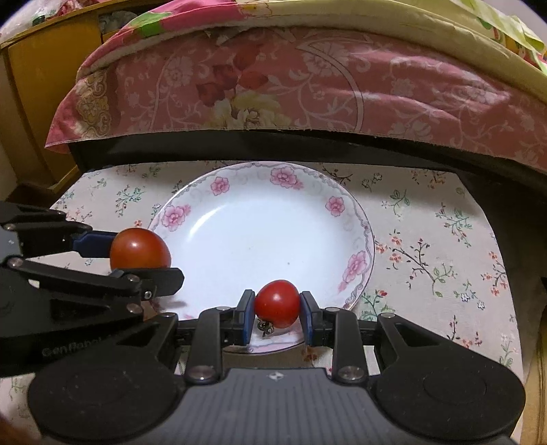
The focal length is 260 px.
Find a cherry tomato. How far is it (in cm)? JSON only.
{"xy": [277, 303], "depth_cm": 13.1}
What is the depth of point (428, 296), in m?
0.180
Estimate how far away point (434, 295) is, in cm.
18.0
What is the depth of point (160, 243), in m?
0.151
